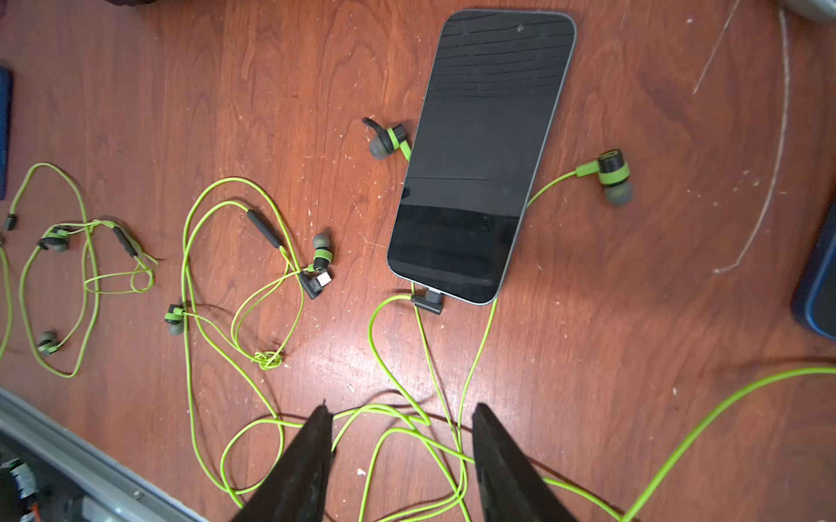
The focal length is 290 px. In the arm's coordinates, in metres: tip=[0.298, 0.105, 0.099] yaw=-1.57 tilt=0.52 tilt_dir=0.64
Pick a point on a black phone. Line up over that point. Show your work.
Black phone: pixel (503, 53)
Going straight down, the gripper lands at: (452, 337)
Offset right in the image ≈ 0.025 m
Offset up in the image ≈ 0.150 m
Image right, in the arm's axes = (cos(yaw), sin(yaw)) = (cos(-1.57), sin(-1.57)) = (0.001, -1.000)
Image up, in the arm's axes = (-sin(yaw), cos(yaw)) = (1.000, 0.001)
Move = offset right × image right + offset up × image up = 0.025 × (0.001, -1.000) + 0.150 × (1.000, 0.001) = (0.150, -0.025) m
Goal = tip + move = (0.298, 0.105) + (0.150, -0.025) = (0.448, 0.080) m
Length of the move = √(0.150² + (-0.025)²) = 0.152 m
Already lined up (within 0.02 m)? 0.152 ≥ 0.02, so no
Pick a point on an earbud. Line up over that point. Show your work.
Earbud: pixel (390, 140)
Going straight down, the gripper lands at: (452, 337)
Offset right in the image ≈ -0.038 m
Offset up in the image ≈ 0.111 m
Image right, in the arm's axes = (cos(yaw), sin(yaw)) = (cos(-1.57), sin(-1.57)) = (0.001, -1.000)
Image up, in the arm's axes = (-sin(yaw), cos(yaw)) = (1.000, 0.001)
Move = offset right × image right + offset up × image up = -0.038 × (0.001, -1.000) + 0.111 × (1.000, 0.001) = (0.111, 0.038) m
Goal = tip + move = (0.298, 0.105) + (0.111, 0.038) = (0.409, 0.143) m
Length of the move = √(0.111² + 0.038²) = 0.117 m
Already lined up (within 0.02 m)? 0.117 ≥ 0.02, so no
